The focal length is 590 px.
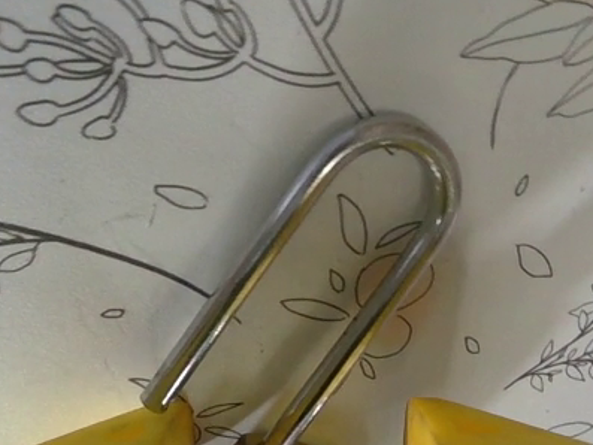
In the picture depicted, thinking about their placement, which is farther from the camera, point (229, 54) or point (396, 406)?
point (396, 406)

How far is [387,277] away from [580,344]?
0.045 meters

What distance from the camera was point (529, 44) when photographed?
0.252 feet

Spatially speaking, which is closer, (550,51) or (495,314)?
(550,51)

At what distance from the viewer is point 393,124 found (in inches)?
3.02

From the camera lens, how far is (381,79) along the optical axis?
0.074 m

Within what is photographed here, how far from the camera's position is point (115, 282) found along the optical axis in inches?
3.08

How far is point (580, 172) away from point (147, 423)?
74 mm

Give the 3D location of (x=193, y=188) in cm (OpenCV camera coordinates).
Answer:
(-1.3, -0.4, 7.5)

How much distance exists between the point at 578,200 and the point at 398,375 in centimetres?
4.1

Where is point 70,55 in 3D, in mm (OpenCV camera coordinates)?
(-25, -19, 64)

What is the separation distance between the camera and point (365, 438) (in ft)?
0.344

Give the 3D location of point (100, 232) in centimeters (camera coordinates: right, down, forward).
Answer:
(-2.5, 0.1, 7.4)

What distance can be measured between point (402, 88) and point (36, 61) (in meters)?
0.044

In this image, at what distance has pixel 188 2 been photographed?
0.211ft

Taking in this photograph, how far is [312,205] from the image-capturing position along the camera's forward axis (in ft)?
0.259

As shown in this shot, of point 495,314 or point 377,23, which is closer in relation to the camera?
point 377,23

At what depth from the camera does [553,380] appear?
0.110 metres

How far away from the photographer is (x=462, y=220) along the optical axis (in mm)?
88

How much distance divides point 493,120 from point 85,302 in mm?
61
